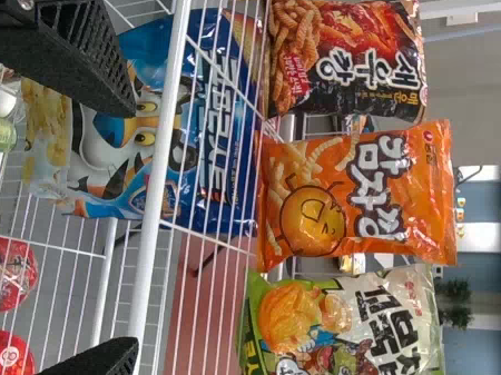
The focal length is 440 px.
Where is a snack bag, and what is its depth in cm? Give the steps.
Position in the image: (340, 195)
Endpoints: (258, 199), (452, 192)
Apparent size = √((452 − 258)² + (199 − 192)²) = 194 px
Real size ≈ 21.5 cm
Depth = focal length × real size ÷ apparent size = 440 × 21.5 ÷ 194 = 48.8 cm
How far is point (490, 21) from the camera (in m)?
1.62
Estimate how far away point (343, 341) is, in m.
0.45
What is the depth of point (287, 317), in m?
0.45
